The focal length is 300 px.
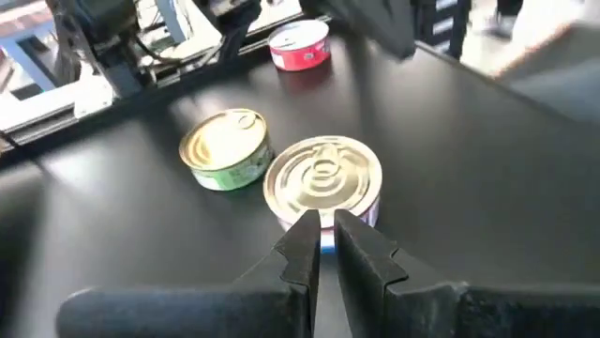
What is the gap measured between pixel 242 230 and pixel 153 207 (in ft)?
0.33

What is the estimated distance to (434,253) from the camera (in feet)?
0.69

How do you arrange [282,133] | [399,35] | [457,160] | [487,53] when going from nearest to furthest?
[399,35] < [457,160] < [282,133] < [487,53]

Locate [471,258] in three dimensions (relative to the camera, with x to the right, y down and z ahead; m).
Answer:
(0.114, 0.058, 0.203)

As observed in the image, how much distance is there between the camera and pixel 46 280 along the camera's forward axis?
10.13 inches

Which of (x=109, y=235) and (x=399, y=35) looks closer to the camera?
(x=399, y=35)

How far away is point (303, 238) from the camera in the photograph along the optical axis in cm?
8.0

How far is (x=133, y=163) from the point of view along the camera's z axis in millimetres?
342

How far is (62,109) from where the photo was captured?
432 millimetres

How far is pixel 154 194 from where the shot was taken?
30.3 cm

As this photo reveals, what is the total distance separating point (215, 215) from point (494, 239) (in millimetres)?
219

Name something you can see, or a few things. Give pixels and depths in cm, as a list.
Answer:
- silver tin [322, 178]: 18.8 cm

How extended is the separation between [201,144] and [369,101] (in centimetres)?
18.7

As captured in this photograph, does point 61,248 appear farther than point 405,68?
No

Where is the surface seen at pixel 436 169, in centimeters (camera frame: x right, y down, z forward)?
(11.5, -0.2, 25.9)

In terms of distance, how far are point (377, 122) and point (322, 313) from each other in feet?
0.64

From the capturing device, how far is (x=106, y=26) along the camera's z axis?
0.35m

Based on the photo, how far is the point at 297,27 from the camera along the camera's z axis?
43.6 centimetres
